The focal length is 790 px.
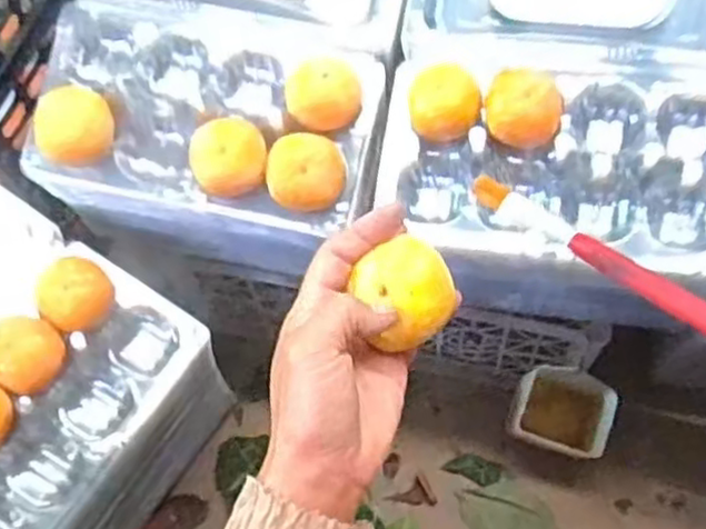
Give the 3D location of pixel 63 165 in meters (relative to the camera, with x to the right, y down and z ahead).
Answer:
(-0.222, -0.075, 0.623)

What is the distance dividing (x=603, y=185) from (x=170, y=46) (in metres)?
0.357

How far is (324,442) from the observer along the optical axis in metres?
0.341

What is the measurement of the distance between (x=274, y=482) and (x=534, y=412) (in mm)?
532

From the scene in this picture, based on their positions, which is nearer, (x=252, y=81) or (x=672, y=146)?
(x=672, y=146)

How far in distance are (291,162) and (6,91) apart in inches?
12.25

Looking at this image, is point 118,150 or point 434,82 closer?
point 434,82

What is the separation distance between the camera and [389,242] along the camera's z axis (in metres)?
0.390

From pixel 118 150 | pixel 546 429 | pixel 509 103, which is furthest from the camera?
pixel 546 429

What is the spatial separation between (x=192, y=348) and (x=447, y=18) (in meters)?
0.339

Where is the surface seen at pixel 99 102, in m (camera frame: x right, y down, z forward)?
(-0.191, -0.120, 0.615)

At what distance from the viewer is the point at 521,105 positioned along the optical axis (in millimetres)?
558

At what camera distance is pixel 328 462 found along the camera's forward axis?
34.5 cm

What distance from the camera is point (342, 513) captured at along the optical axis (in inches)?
13.93

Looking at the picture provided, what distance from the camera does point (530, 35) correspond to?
2.090 ft

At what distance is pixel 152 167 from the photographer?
637 mm

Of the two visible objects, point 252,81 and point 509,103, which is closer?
point 509,103

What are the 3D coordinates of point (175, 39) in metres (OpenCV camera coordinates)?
(-0.142, -0.178, 0.654)

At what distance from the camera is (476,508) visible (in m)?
0.797

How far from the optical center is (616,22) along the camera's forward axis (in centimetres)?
62.2

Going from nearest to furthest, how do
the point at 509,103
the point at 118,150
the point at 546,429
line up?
the point at 509,103 → the point at 118,150 → the point at 546,429

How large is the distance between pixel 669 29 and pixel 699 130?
0.298 feet

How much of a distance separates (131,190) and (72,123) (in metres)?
0.066
